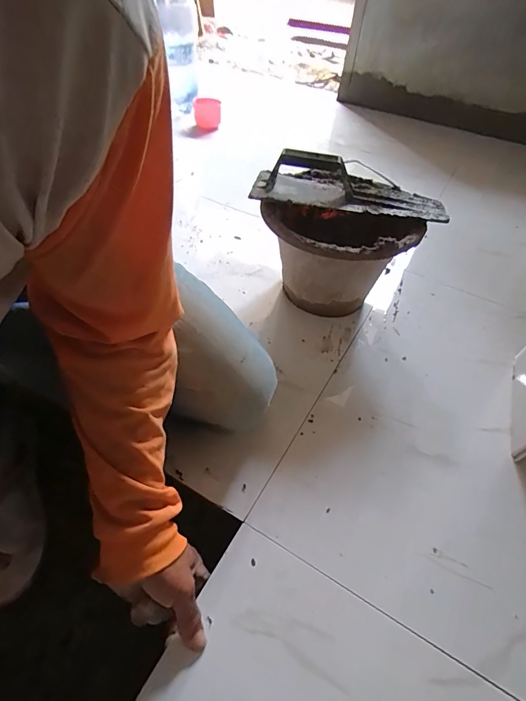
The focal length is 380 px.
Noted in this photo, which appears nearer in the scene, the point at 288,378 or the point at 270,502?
the point at 270,502

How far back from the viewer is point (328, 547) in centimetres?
41.4

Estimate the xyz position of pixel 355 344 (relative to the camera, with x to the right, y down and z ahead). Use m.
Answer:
(0.155, -0.011, 0.630)

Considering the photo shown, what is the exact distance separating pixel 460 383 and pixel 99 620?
0.570m

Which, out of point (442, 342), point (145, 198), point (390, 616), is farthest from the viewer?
point (442, 342)

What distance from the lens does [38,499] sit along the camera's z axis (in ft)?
1.402

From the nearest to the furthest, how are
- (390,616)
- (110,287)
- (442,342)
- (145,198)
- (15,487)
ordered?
1. (145,198)
2. (110,287)
3. (390,616)
4. (15,487)
5. (442,342)

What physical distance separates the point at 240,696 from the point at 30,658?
0.199m

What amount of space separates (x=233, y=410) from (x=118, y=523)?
15.6 centimetres

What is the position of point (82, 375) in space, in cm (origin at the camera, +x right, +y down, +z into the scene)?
(-15.7, 2.1, 32.7)

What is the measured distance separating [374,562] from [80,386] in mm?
353

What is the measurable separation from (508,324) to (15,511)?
32.67 inches

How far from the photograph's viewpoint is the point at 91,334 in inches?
12.23

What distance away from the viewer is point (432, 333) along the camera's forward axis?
0.681m

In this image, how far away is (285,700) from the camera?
323 millimetres

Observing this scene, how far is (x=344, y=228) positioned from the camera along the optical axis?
0.738 meters

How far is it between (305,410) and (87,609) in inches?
13.16

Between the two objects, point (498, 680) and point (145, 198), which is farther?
point (498, 680)

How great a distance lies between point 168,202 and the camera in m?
0.241

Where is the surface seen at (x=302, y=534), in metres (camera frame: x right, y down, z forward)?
(0.044, 0.205, 0.420)

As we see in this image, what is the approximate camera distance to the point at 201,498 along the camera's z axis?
440mm

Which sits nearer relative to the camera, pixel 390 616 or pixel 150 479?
pixel 150 479

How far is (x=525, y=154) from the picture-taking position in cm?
147.8
